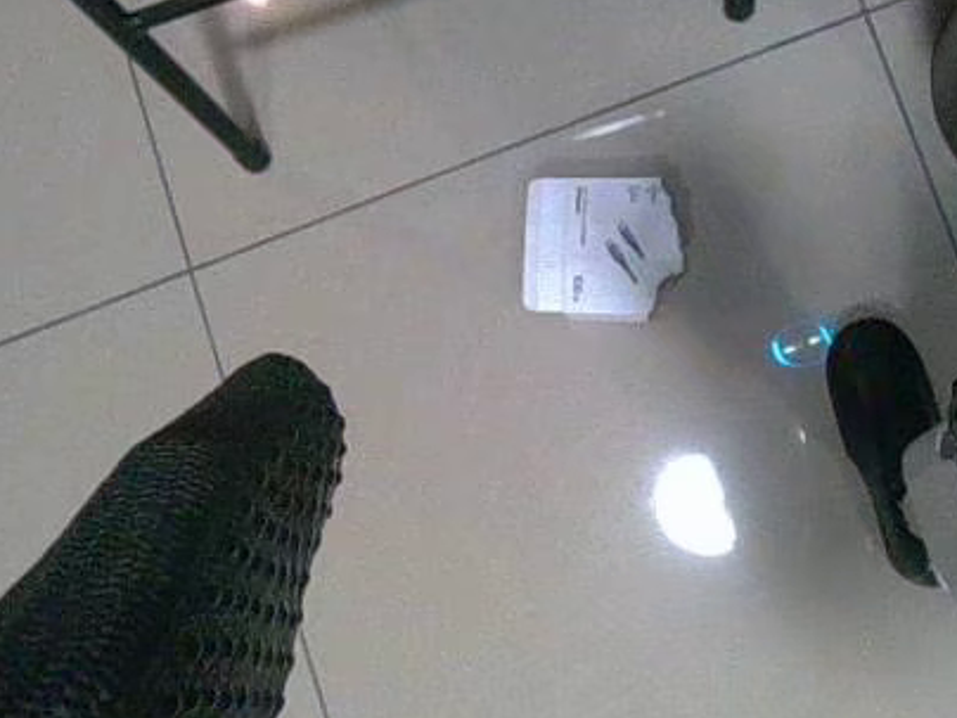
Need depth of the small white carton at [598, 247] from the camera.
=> The depth is 68.5 centimetres.
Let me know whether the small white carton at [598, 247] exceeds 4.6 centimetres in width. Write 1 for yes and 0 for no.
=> 1
